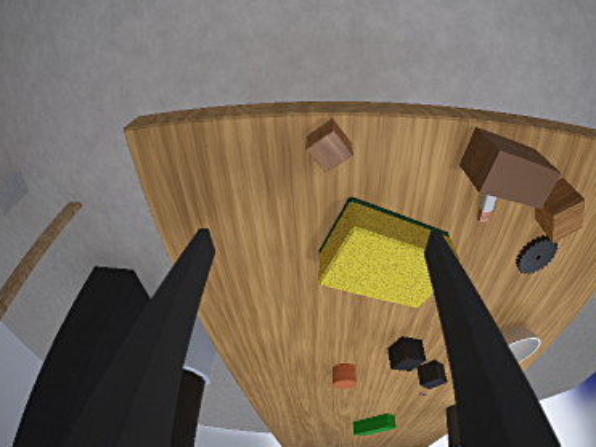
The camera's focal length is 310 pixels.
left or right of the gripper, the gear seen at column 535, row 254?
right

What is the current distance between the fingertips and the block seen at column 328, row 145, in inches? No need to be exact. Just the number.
3

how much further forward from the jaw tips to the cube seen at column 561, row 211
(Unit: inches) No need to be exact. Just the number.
3

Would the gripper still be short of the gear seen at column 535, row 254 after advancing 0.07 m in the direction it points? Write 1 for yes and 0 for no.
1

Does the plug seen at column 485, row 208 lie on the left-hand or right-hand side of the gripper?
right

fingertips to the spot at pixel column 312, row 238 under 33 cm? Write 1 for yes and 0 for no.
1

